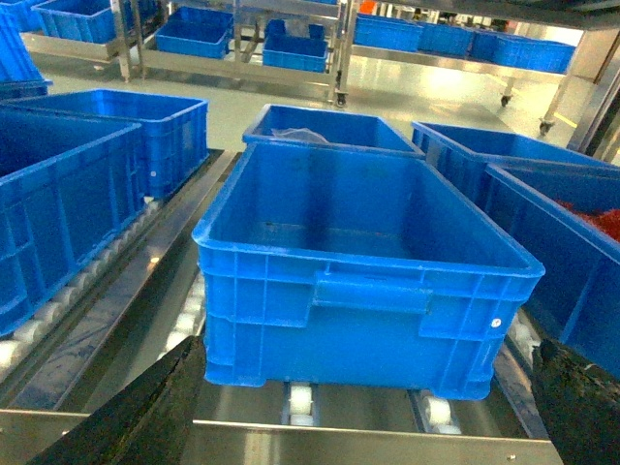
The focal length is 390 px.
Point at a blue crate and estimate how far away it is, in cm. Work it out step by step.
Location: (354, 271)
Endpoints: (199, 260), (536, 281)
Span in pixels = sqrt((536 - 199)^2 + (281 - 260)^2) = 338 px
Real span ≈ 29.7 cm
Depth = focal length * real span / span in pixels = 390 * 29.7 / 338 = 34.3 cm
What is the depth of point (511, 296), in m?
0.347
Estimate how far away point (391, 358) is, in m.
0.392
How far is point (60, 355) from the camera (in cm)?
40.4
